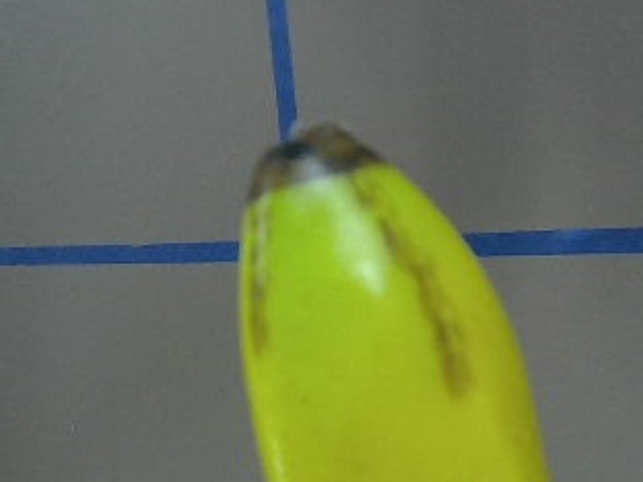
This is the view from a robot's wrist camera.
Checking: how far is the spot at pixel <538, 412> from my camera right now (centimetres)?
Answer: 38.3
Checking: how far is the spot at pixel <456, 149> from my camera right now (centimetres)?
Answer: 39.3
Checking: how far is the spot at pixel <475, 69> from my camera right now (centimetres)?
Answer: 38.7
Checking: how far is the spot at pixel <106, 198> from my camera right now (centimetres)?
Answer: 49.2
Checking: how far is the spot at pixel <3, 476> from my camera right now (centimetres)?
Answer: 55.1
